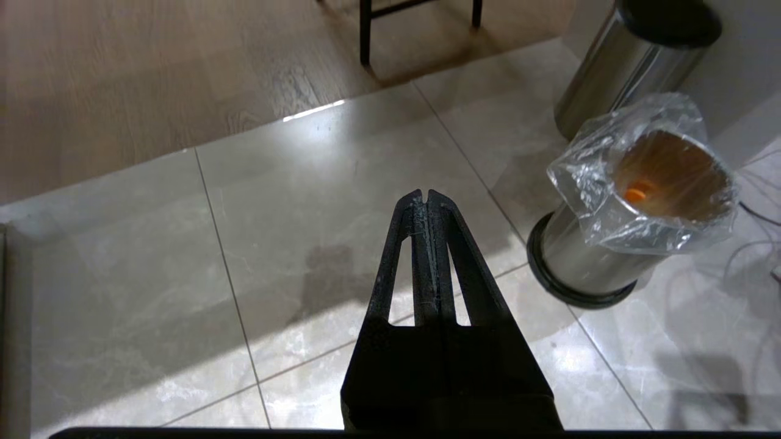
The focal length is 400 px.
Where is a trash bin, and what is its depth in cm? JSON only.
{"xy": [644, 182], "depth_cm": 72.7}
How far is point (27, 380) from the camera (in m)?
0.734
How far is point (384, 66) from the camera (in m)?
1.203
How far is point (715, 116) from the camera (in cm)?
89.4
